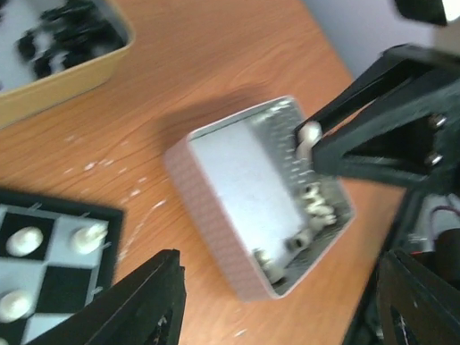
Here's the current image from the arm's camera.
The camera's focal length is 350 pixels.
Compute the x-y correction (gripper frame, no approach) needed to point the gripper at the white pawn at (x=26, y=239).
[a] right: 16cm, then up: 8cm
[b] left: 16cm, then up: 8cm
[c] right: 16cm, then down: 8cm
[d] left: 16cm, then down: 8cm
d
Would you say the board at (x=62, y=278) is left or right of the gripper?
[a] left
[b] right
a
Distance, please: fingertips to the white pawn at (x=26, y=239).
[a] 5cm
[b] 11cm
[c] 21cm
c
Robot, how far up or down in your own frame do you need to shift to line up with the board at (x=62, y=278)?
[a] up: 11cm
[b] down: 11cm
b
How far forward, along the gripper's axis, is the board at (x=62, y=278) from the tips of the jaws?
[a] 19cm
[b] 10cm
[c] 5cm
b
